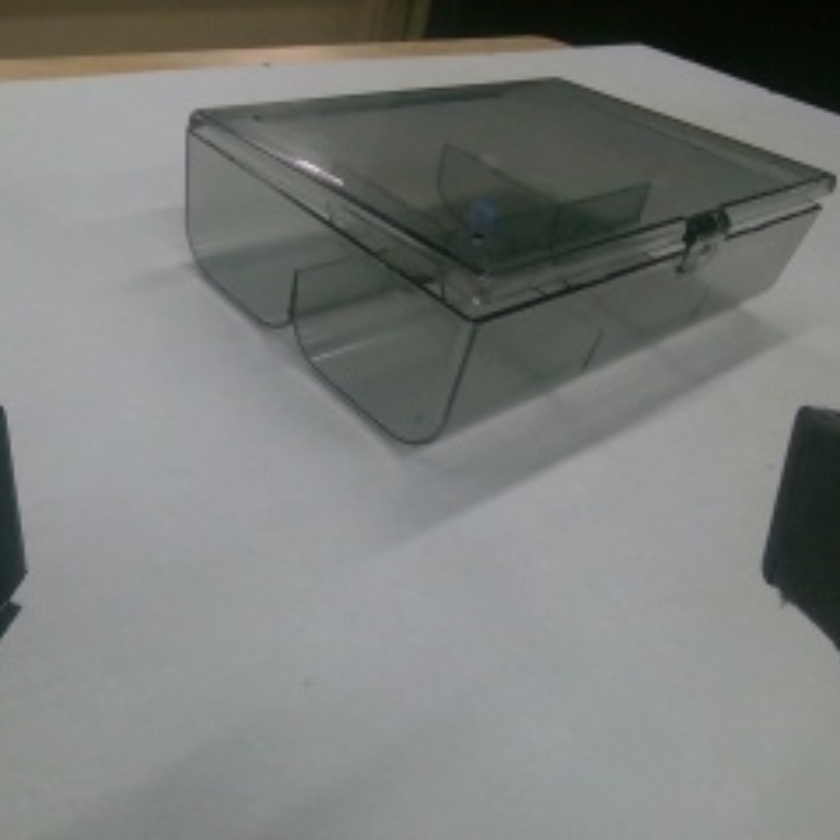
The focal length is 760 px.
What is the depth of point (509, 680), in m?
0.149
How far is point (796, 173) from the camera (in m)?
0.261
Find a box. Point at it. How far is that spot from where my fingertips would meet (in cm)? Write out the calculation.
Where the fingertips would meet: pixel (376, 470), depth ≈ 11.4 cm
Box: pixel (477, 232), depth ≈ 19.0 cm
Ahead = object depth - fingertip depth = 19.0 - 11.4 = 7.6 cm
Right of the fingertips ≈ 3.2 cm
Down from the fingertips ≈ -5.4 cm
Distance = sqrt(ahead^2 + right^2 + down^2) = sqrt(7.6^2 + 3.2^2 + (-5.4)^2) = 9.9 cm
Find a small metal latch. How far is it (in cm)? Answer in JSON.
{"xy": [705, 236], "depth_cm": 22.4}
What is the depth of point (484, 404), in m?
0.206
